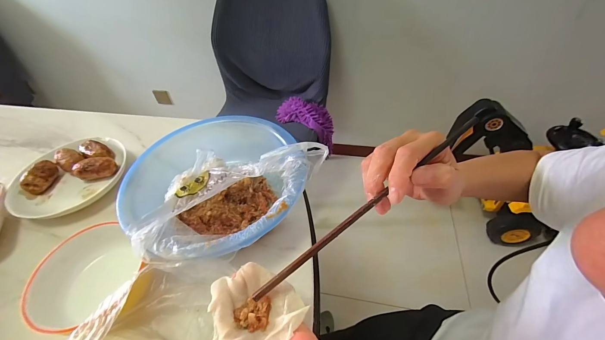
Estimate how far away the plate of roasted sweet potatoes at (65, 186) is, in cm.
47.6
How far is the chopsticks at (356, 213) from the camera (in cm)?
24.0
